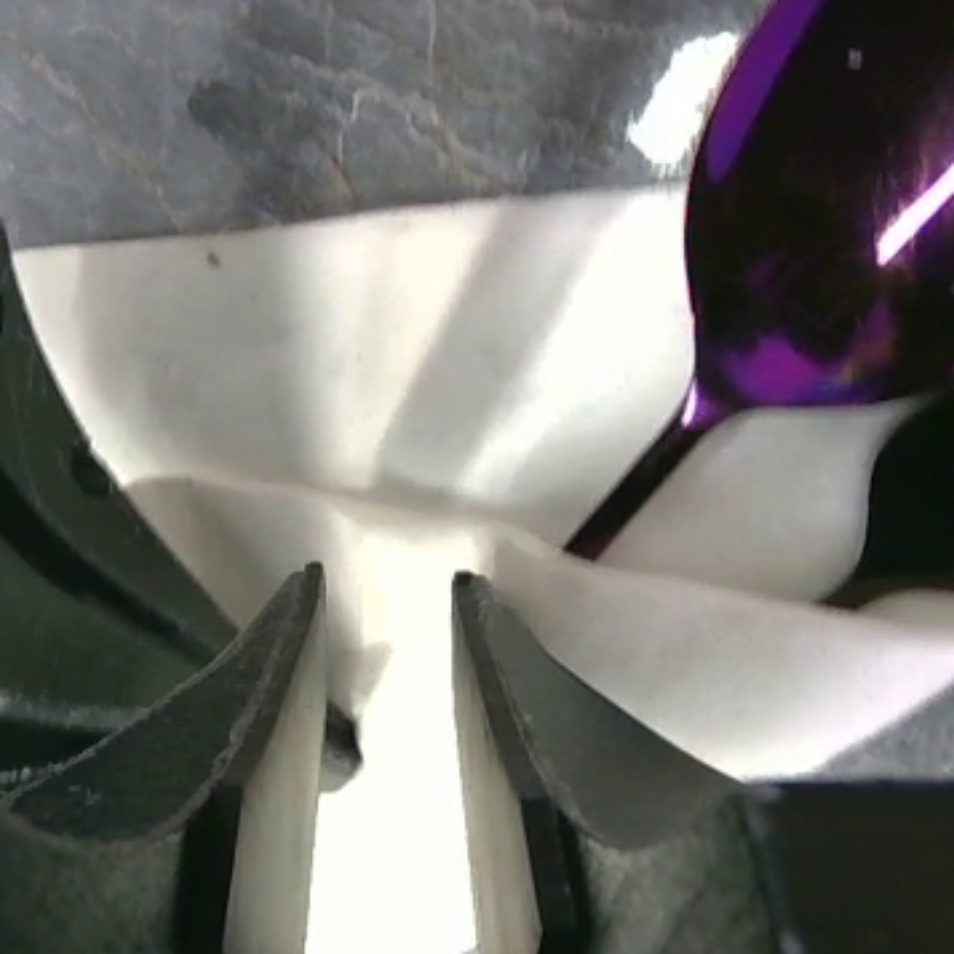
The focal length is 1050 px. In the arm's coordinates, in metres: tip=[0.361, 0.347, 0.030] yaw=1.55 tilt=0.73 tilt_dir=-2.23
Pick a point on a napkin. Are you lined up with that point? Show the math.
Napkin: at (396, 399)
Going straight down, the gripper lands at: (448, 551)
Offset right in the picture ≈ -0.010 m
Offset up in the picture ≈ 0.022 m
Picture right, in the arm's axes = (cos(yaw), sin(yaw)) = (cos(1.55), sin(1.55)) = (0.021, 1.000)
Picture up, in the arm's axes = (-sin(yaw), cos(yaw)) = (-1.000, 0.021)
Move = offset right × picture right + offset up × picture up = -0.010 × (0.021, 1.000) + 0.022 × (-1.000, 0.021) = (-0.022, -0.010) m
Goal = tip + move = (0.361, 0.347) + (-0.022, -0.010) = (0.339, 0.337) m
Length of the move = √((-0.022)² + (-0.010)²) = 0.024 m
Lined up (within 0.02 m)? 0.024 ≥ 0.02, so no
